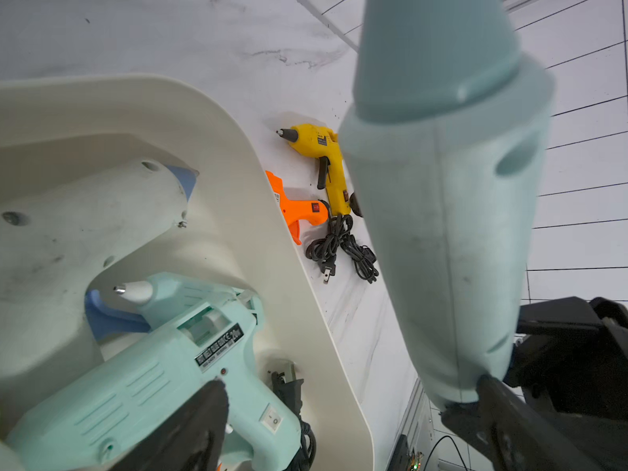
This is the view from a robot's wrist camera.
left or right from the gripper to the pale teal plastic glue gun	left
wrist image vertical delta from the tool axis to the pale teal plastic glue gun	2 centimetres down
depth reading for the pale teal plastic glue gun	11 centimetres
